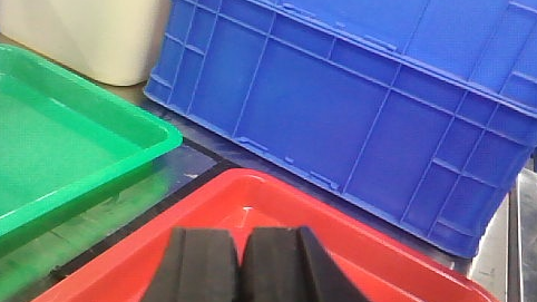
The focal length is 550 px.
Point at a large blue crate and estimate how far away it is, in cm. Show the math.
Pixel: (420, 149)
Opposite edges: (162, 50), (511, 186)
Apparent size = √((511 − 162)² + (186 − 50)²) = 375 px
Actual size ≈ 39.5 cm
Distance = focal length × actual size / apparent size = 550 × 39.5 / 375 = 57.9 cm
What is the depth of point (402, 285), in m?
0.468
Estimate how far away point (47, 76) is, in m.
0.599
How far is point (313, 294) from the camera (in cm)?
8.9
